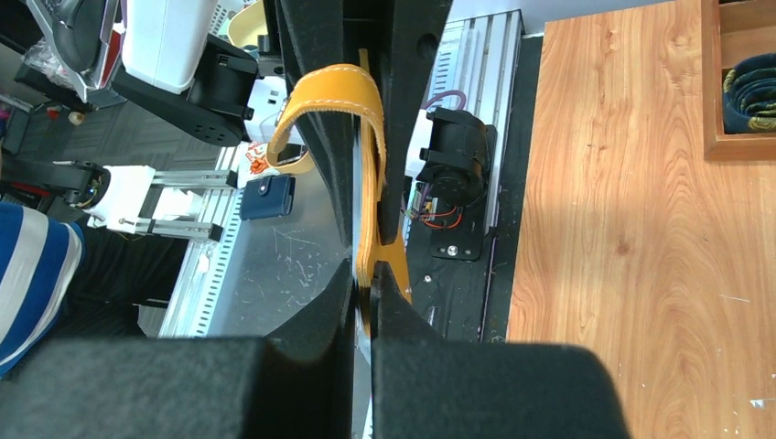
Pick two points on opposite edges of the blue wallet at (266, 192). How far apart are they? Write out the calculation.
Real size: about 7.4 cm
Edge pixels: (265, 177), (269, 217)
Apparent size = sqrt((269 - 265)^2 + (217 - 177)^2) = 40 px
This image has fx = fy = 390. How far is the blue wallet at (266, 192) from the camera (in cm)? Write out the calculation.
Depth = focal length * real size / apparent size = 390 * 7.4 / 40 = 72.2 cm
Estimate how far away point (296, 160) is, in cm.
69.9
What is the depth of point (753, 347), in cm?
36.8
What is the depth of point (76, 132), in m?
3.19
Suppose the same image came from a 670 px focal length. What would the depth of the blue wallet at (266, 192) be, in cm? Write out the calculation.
Depth = focal length * real size / apparent size = 670 * 7.4 / 40 = 124.0 cm
